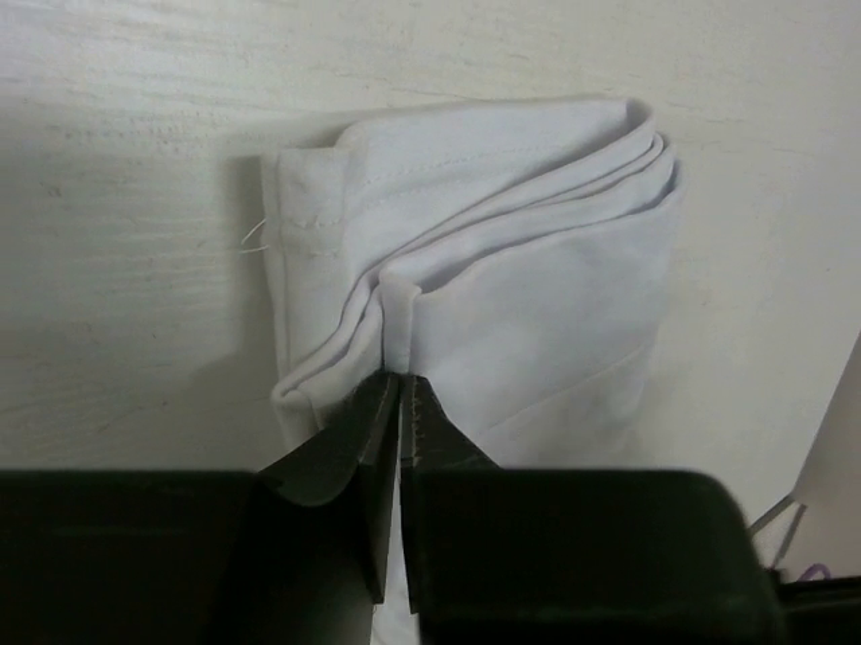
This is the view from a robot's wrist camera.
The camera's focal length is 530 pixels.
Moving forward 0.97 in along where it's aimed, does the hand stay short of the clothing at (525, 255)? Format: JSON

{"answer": true}

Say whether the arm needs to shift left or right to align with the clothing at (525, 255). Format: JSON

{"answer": "right"}

